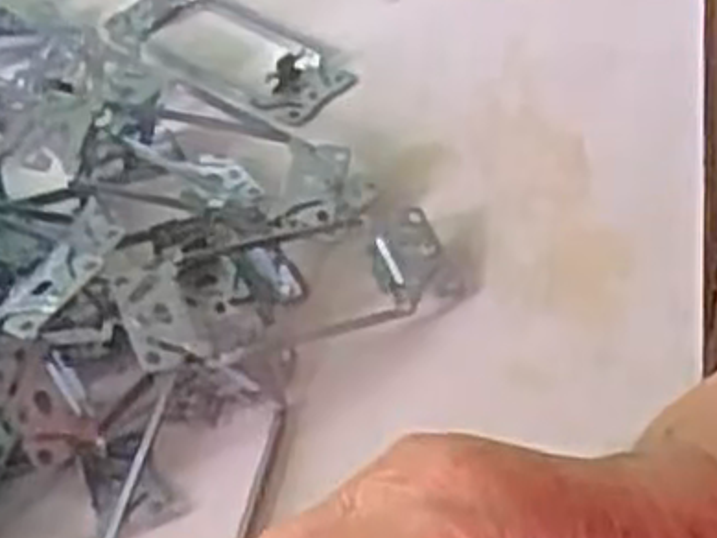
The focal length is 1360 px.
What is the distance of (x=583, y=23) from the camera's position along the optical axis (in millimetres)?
507

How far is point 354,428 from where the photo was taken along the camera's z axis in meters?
0.404

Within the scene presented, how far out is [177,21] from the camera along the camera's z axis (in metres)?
0.521

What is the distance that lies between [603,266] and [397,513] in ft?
0.570

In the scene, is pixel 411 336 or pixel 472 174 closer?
pixel 411 336

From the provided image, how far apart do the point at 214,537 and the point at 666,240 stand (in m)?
0.167

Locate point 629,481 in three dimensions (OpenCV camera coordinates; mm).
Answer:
(58, 45, 303)

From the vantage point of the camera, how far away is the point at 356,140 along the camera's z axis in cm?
47.4

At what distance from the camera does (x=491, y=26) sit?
1.676ft

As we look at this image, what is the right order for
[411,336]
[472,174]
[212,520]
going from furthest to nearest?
[472,174] → [411,336] → [212,520]

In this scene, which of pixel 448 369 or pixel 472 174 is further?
pixel 472 174

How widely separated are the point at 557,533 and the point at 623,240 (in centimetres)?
17.1

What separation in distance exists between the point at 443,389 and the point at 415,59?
145mm

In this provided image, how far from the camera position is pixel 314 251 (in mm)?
430

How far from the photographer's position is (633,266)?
42.7 centimetres

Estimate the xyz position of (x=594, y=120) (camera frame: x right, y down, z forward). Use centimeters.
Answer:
(8.0, -5.1, 47.1)

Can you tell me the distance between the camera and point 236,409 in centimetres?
40.0

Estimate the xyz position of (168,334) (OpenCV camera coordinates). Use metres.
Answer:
(-0.053, 0.018, 0.383)

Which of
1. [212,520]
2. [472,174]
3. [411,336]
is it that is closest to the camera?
[212,520]

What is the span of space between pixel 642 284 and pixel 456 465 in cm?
15.6

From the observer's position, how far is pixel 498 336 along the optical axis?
0.416m

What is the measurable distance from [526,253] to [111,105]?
14.8 cm
